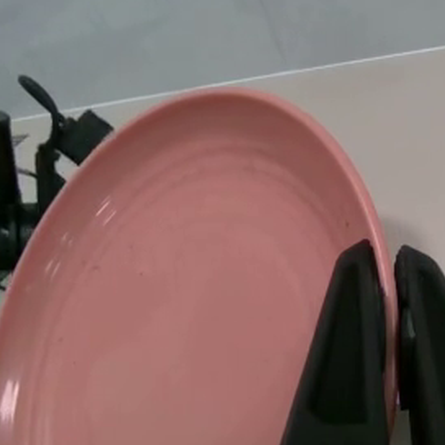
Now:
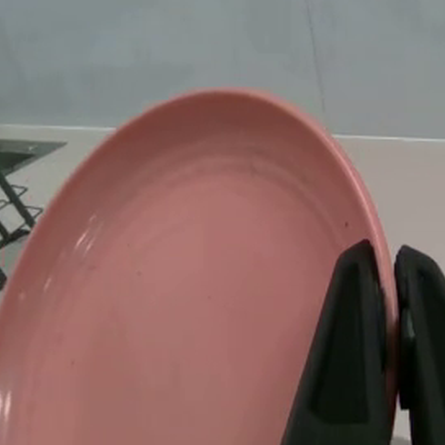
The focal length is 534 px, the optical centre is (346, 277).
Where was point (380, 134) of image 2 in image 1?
[342, 59]
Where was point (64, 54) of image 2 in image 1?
[1, 39]
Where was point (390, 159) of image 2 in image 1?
[354, 84]
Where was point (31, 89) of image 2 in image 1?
out of view
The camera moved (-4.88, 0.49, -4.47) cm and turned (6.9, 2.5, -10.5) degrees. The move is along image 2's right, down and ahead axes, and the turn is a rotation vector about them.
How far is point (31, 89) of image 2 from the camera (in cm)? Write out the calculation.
In image 1: out of view, so can't triangulate
Depth by eye ≈ 123.5 cm
